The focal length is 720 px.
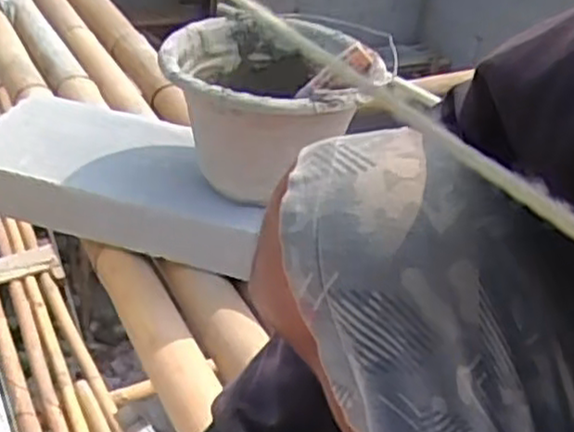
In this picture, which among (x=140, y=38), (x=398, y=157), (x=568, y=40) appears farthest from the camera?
(x=140, y=38)

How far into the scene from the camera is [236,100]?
722 mm

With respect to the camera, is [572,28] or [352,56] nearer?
[572,28]

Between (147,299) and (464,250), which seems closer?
(464,250)

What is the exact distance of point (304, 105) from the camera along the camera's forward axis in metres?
0.72

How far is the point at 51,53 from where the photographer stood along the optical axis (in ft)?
4.37

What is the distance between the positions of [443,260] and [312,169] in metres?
0.06

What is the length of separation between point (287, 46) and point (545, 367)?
2.314ft

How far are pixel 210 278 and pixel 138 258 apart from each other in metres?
0.09

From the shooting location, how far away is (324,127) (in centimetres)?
76.2

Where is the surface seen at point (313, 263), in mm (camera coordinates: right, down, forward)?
(10, 17, 267)

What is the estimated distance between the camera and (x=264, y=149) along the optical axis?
2.537ft

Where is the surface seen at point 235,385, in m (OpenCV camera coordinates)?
(-0.033, 0.107, 0.462)

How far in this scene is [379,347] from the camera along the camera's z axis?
26.6cm

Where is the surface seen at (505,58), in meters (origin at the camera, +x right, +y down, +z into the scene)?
(0.083, -0.059, 0.269)

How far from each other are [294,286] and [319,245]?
22 mm

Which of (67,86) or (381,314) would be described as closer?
(381,314)

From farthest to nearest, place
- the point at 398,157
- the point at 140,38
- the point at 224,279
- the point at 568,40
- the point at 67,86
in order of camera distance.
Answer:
the point at 140,38
the point at 67,86
the point at 224,279
the point at 398,157
the point at 568,40

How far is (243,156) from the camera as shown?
78.7cm

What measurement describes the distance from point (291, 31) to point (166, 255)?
31.3 cm

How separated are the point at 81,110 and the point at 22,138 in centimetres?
10.1

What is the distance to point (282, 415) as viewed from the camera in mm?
432

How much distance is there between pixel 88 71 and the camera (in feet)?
4.38
